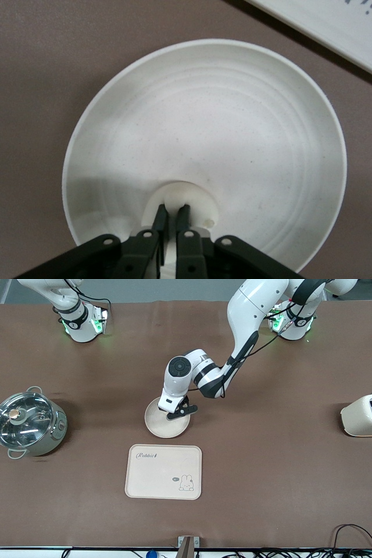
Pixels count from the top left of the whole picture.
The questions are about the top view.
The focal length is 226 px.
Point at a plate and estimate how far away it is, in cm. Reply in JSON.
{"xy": [221, 128], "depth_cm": 16.5}
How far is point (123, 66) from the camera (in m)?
0.153
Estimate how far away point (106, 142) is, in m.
0.153
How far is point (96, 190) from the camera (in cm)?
15.6
